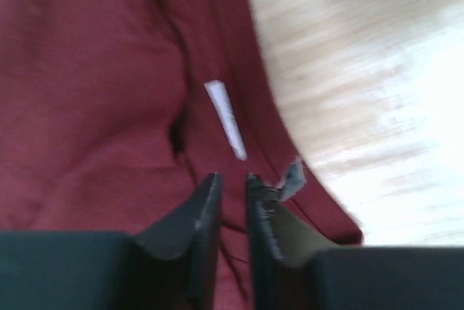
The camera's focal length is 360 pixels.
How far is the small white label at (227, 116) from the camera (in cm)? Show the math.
True size ~ 3.9 cm
Edge pixels: (212, 81), (246, 158)
Size in pixels = sqrt((246 - 212)**2 + (158 - 81)**2) = 84 px
Distance from the camera = focal length * true size / size in pixels = 360 * 3.9 / 84 = 16.7 cm
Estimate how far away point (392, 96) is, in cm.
14.8
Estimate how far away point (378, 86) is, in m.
0.148
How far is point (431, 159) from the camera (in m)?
0.152
